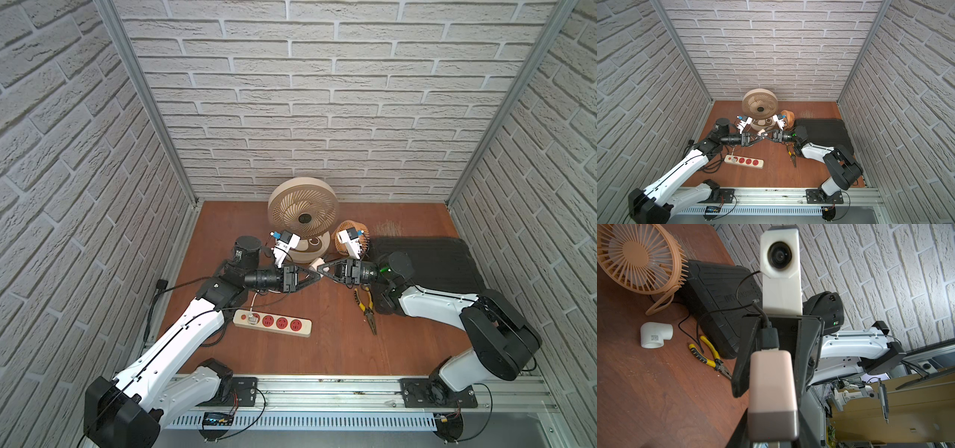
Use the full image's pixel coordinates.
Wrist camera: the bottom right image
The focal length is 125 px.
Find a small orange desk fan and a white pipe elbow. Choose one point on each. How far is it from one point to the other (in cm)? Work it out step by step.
Small orange desk fan: pixel (638, 258), depth ≈ 22.5 cm
White pipe elbow: pixel (656, 334), depth ≈ 24.7 cm
Difference in the image plane ≈ 12.7 cm
Depth difference = 24.7 − 22.5 = 2.2 cm
Total distance = √(difference in the image plane² + depth difference²) = √(12.7² + 2.2²) = 12.9 cm
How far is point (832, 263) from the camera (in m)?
0.568
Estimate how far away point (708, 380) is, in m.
0.330
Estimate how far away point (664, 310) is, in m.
0.303
